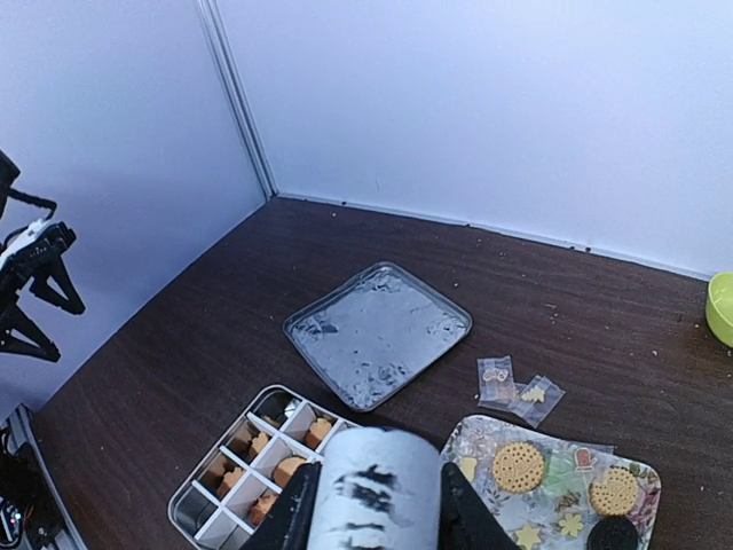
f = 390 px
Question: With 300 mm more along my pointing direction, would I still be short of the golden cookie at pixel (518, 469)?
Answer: Nope.

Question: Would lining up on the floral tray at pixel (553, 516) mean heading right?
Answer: Yep.

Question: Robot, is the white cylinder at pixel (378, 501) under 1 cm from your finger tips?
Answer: Nope.

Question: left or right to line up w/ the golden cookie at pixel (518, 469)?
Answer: That's right.

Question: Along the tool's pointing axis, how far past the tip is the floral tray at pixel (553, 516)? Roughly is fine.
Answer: 10 cm along the approach axis.

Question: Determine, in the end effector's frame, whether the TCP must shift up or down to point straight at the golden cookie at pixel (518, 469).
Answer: Go down.

